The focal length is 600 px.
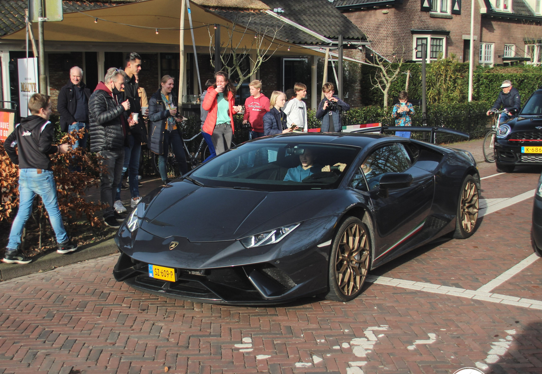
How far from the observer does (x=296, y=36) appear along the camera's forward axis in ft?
67.0

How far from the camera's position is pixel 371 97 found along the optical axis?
27587 mm

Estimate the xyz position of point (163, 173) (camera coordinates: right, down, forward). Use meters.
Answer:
(-1.71, -0.21, 9.55)

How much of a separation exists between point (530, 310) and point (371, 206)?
5.04 ft

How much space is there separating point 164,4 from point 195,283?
443 inches

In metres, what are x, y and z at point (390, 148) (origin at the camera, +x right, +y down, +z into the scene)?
(1.23, -0.39, 6.22)

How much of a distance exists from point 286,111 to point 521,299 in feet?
19.8

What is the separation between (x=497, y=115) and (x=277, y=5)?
1020cm

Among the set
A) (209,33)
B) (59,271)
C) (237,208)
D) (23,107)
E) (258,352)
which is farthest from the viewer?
(209,33)

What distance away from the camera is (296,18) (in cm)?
2343

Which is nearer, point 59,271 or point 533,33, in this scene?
point 59,271

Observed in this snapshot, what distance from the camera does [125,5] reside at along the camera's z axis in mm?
13777

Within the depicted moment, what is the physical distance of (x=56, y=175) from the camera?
6.53 m

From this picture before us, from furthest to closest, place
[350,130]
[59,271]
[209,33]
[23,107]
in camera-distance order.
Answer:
[209,33] > [350,130] > [23,107] > [59,271]

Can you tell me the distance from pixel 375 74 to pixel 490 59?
37.4 feet

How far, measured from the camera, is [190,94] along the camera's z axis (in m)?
21.7

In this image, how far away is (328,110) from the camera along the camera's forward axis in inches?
415

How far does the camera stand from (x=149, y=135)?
33.3ft

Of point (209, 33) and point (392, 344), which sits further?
point (209, 33)

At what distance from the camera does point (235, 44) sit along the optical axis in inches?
649

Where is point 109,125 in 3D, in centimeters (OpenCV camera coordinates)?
(-201, -77, 748)

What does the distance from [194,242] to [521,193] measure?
735cm

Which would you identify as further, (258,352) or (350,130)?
(350,130)
